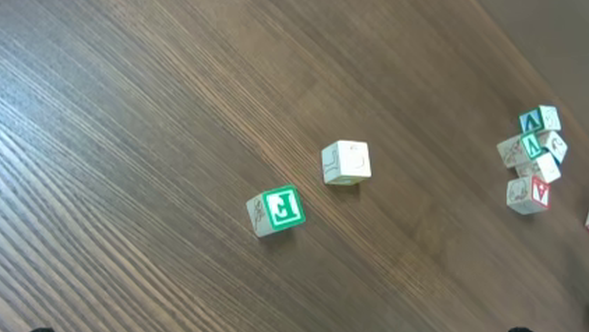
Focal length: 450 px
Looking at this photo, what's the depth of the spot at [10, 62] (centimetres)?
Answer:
30.5 centimetres
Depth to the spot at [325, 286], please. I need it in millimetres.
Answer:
364 millimetres
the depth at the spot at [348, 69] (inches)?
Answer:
17.4 inches
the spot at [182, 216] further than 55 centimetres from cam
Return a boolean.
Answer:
false
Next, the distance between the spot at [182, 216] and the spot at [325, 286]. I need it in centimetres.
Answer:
12.8 centimetres
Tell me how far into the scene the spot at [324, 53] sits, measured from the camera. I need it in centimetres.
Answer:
43.4 centimetres
